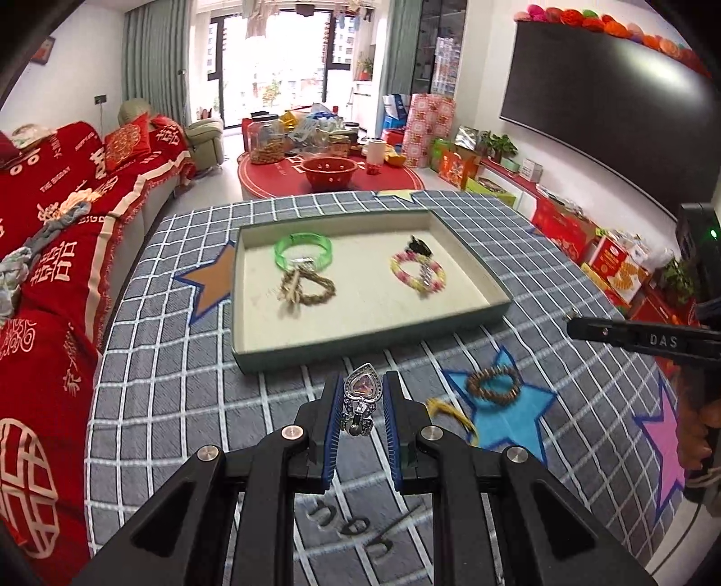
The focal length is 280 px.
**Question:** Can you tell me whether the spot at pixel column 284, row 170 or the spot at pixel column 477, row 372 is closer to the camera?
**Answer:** The spot at pixel column 477, row 372 is closest.

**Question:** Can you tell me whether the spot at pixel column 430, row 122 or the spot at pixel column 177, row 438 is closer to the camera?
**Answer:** The spot at pixel column 177, row 438 is closest.

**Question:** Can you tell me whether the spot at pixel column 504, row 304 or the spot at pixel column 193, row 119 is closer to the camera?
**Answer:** The spot at pixel column 504, row 304 is closest.

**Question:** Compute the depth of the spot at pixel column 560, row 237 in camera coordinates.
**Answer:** Approximately 53 inches.

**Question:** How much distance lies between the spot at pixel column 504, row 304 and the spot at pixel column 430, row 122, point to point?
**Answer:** Approximately 102 inches.

